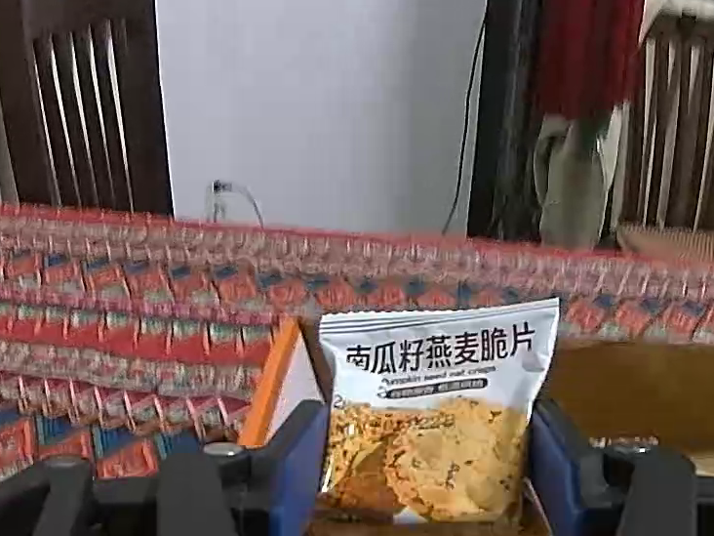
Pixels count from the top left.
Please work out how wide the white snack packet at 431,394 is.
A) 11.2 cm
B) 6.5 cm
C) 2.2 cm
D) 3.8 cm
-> D
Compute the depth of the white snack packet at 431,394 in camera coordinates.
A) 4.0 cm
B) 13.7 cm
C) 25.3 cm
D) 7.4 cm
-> B
